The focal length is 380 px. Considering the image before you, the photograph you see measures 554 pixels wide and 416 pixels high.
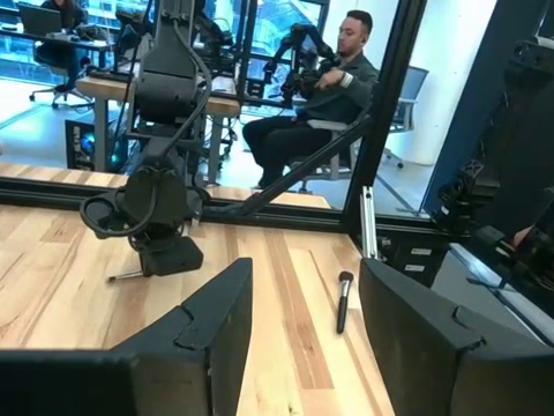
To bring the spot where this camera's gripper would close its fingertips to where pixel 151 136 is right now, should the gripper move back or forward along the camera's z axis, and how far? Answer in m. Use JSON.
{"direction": "forward", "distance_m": 0.294}

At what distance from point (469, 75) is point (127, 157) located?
2.541 metres

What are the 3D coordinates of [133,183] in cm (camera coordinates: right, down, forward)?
(-14.2, -2.4, 36.8)

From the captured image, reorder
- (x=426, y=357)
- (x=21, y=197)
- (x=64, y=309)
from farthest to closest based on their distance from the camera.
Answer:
(x=21, y=197) → (x=64, y=309) → (x=426, y=357)

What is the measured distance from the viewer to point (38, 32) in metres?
3.395

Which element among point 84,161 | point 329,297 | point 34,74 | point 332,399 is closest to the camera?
point 332,399

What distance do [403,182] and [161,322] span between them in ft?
12.973

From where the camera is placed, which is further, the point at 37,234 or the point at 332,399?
the point at 37,234

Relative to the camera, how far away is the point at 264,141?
2.182 meters

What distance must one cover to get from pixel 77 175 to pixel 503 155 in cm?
85.9

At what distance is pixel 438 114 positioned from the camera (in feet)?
12.338

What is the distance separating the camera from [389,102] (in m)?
0.658

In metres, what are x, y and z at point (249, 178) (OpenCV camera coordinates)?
(-0.218, -0.235, 3.005)

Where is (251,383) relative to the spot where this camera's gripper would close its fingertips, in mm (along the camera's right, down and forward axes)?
(-38, 169, 291)

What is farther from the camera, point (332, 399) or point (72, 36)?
point (72, 36)

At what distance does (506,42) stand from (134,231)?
2.866 m

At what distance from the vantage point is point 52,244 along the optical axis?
56.0cm

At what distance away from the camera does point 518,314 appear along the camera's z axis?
210.1 cm

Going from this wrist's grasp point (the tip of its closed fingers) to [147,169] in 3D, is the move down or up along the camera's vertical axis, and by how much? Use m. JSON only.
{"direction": "up", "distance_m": 0.058}

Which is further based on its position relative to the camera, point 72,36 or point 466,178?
point 72,36

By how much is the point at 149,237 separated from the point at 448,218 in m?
0.635

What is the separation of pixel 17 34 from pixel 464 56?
4.134 m

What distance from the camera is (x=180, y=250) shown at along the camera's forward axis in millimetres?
460

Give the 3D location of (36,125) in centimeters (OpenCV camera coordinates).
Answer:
(-224.0, -76.7, 344.0)

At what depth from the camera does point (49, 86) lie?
12.675 ft

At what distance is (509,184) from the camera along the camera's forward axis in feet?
7.612

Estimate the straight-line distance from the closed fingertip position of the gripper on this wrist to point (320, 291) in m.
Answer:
0.480
